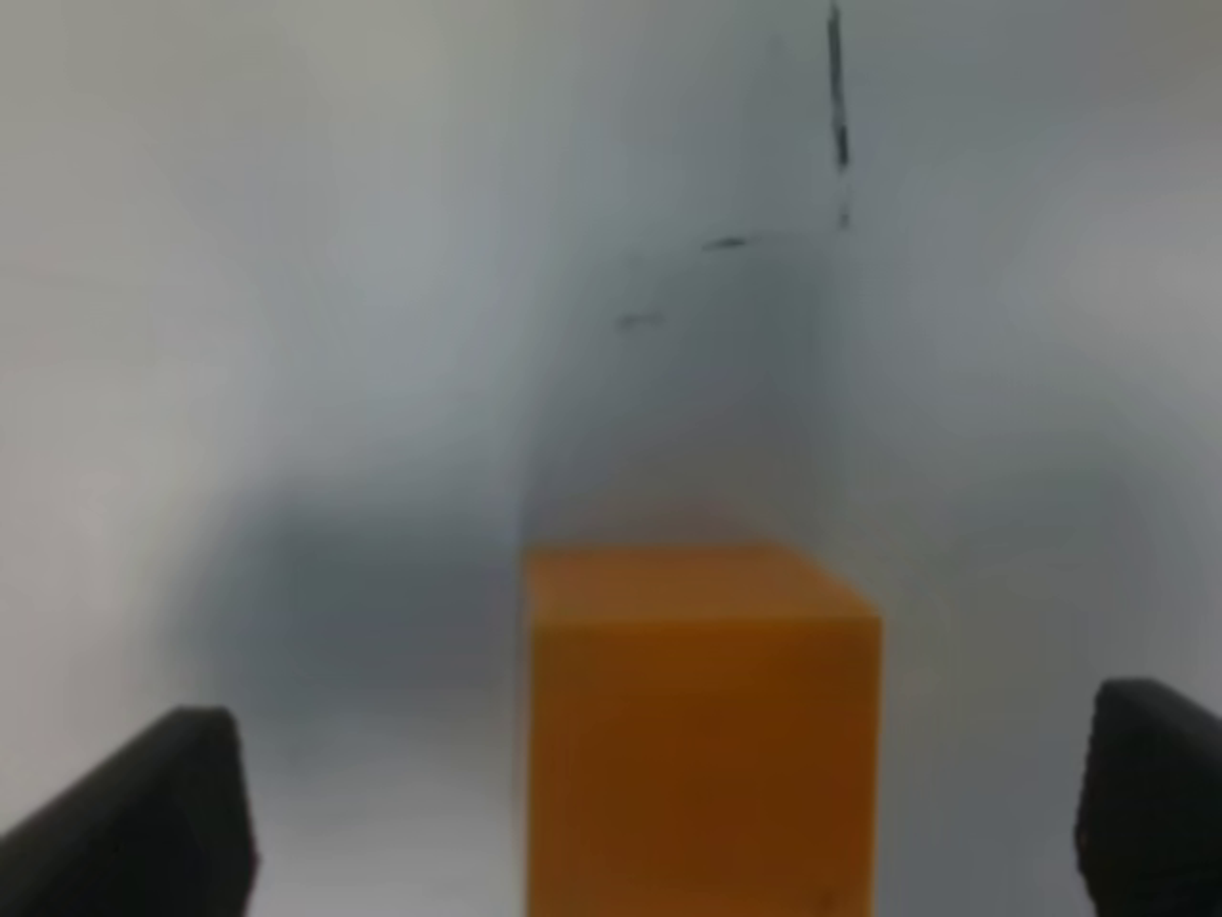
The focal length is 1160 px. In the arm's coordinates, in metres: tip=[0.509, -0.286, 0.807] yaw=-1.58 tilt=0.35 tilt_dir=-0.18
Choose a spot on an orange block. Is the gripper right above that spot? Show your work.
Orange block: at (707, 677)
Going straight down, the gripper lands at: (633, 735)
Offset right in the image ≈ 0.008 m
Offset up in the image ≈ 0.007 m
Image right, in the arm's axes = (cos(yaw), sin(yaw)) = (cos(-1.58), sin(-1.58)) = (-0.009, -1.000)
Image up, in the arm's axes = (-sin(yaw), cos(yaw)) = (1.000, -0.009)
Move = offset right × image right + offset up × image up = 0.008 × (-0.009, -1.000) + 0.007 × (1.000, -0.009) = (0.007, -0.008) m
New position = tip + move = (0.509, -0.286) + (0.007, -0.008) = (0.516, -0.294) m
Length of the move = √(0.007² + (-0.008)²) = 0.011 m
Lined up (within 0.02 m)? 0.011 < 0.02, so yes
